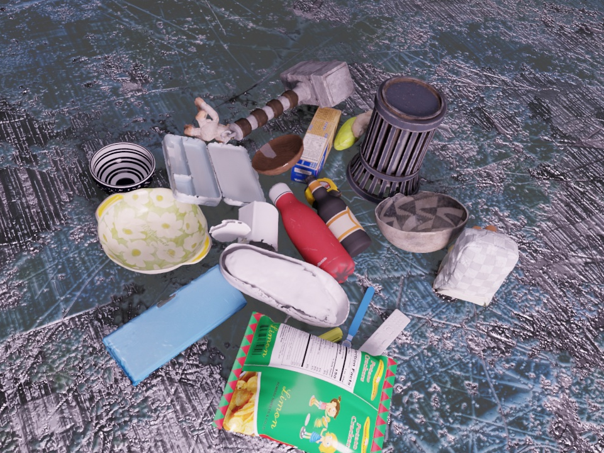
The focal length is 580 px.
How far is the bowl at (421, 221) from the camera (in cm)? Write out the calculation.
Edge pixels: (375, 218), (468, 218)
Real size parallel to the image plane ≈ 18.3 cm
Size in pixels = 468 − 375 = 93 px
Distance from the camera = focal length × real size ÷ size in pixels = 580 × 18.3 ÷ 93 = 114.1 cm
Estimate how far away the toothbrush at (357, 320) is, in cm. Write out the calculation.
Edge pixels: (373, 286), (345, 346)
Real size parallel to the image plane ≈ 11.8 cm
Size in pixels = √((373 − 345)² + (346 − 286)²) = 66 px
Distance from the camera = focal length × real size ÷ size in pixels = 580 × 11.8 ÷ 66 = 103.7 cm
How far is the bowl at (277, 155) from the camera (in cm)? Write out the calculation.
Edge pixels: (256, 170), (302, 139)
Real size parallel to the image plane ≈ 11.5 cm
Size in pixels = √((302 − 256)² + (170 − 139)²) = 55 px
Distance from the camera = focal length × real size ÷ size in pixels = 580 × 11.5 ÷ 55 = 121.3 cm
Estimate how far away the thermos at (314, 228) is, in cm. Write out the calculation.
Edge pixels: (272, 186), (345, 281)
Real size parallel to the image plane ≈ 22.8 cm
Size in pixels = √((345 − 272)² + (281 − 186)²) = 120 px
Distance from the camera = focal length × real size ÷ size in pixels = 580 × 22.8 ÷ 120 = 110.2 cm
